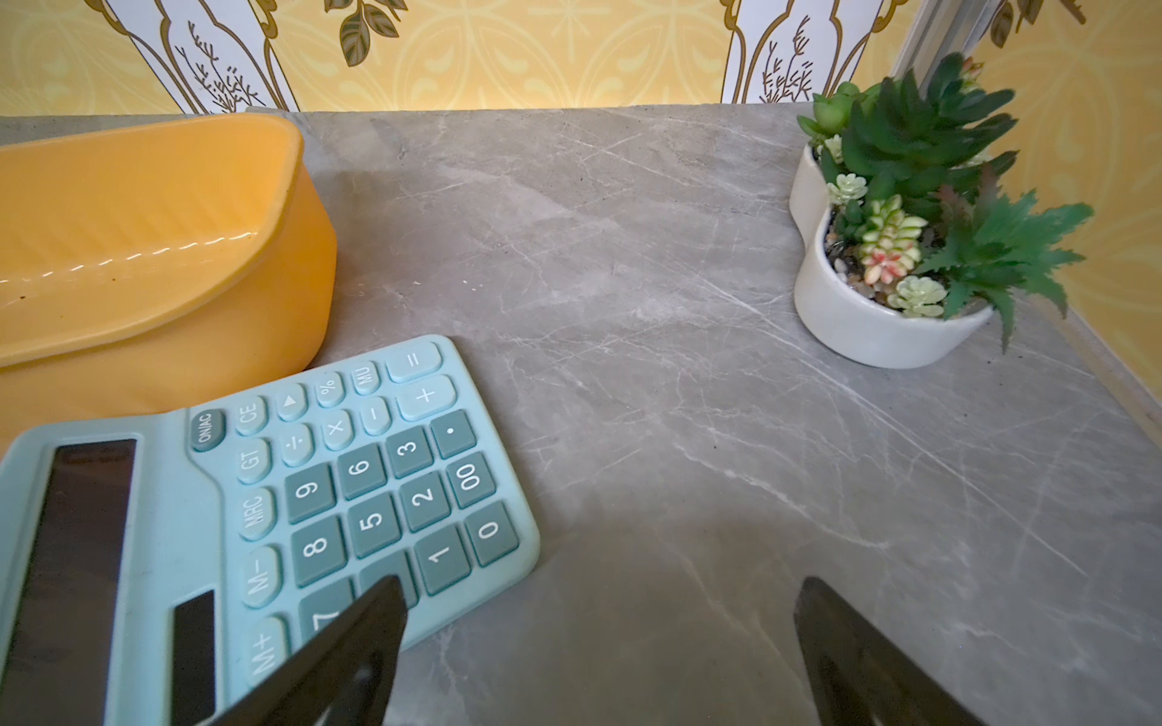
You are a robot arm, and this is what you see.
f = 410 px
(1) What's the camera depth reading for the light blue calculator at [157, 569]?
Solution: In camera coordinates, the light blue calculator at [157, 569] has a depth of 13.2 centimeters.
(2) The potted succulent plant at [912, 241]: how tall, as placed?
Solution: In this pose, the height of the potted succulent plant at [912, 241] is 9.4 centimeters.
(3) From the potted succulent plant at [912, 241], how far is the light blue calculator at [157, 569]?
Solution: The straight-line distance between the potted succulent plant at [912, 241] and the light blue calculator at [157, 569] is 30.4 centimeters.
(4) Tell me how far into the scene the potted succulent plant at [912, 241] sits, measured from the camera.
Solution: The range from the camera to the potted succulent plant at [912, 241] is 17.5 centimeters.
